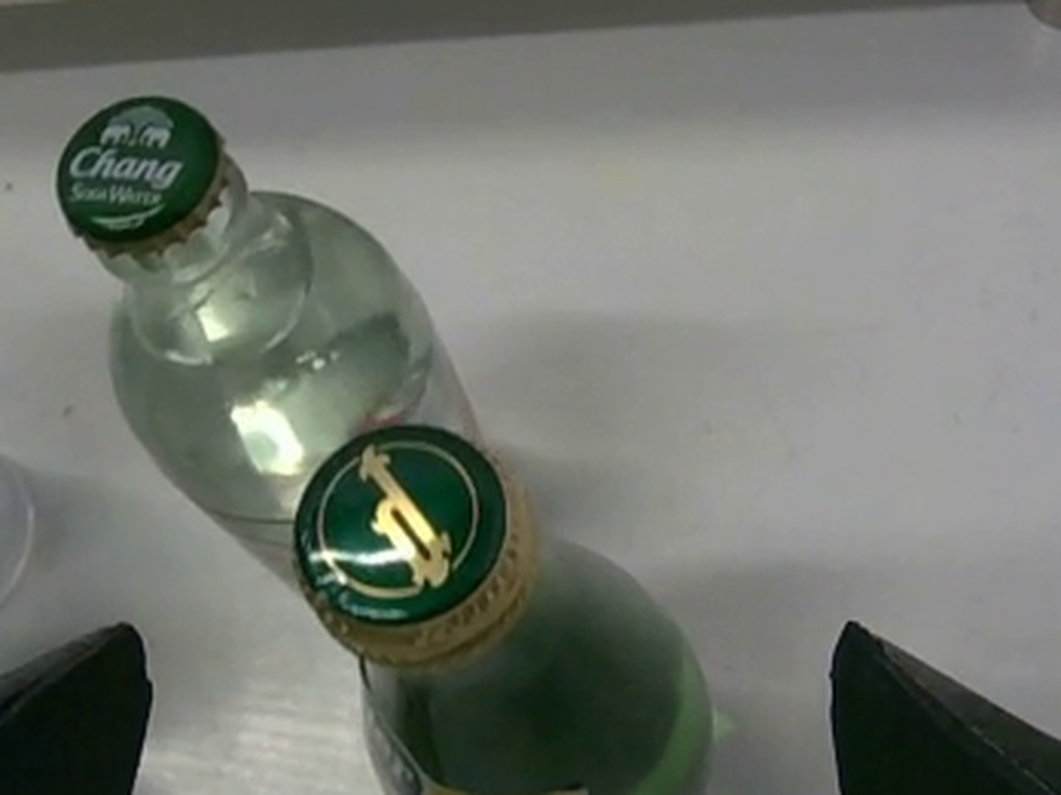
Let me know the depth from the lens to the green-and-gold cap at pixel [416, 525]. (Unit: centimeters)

Depth: 13.6 cm.

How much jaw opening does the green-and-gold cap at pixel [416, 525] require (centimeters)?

2.9 cm wide.

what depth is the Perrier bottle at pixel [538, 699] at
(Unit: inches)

It's roughly 6.8 in from the lens.

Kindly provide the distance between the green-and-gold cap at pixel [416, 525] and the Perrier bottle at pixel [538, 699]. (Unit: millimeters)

I get 46 mm.

